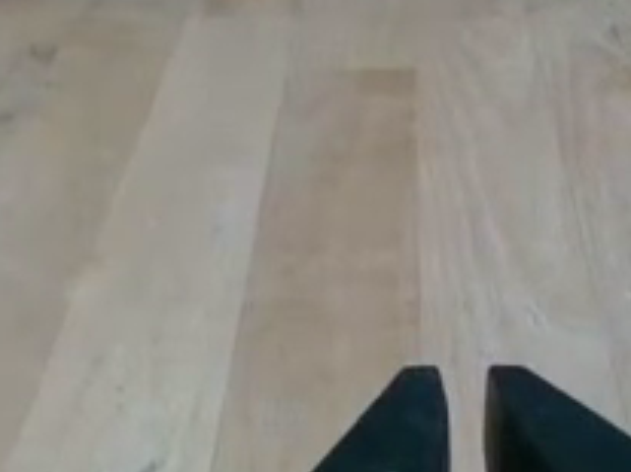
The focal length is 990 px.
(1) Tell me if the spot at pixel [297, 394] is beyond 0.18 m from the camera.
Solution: yes
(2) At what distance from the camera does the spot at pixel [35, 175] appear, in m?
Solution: 0.323
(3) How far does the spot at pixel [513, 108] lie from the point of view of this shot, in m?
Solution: 0.339
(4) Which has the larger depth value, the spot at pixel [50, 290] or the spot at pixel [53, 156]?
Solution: spot at pixel [53, 156]
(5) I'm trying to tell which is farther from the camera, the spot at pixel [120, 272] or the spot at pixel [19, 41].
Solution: spot at pixel [19, 41]
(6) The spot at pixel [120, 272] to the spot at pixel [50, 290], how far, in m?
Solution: 0.019
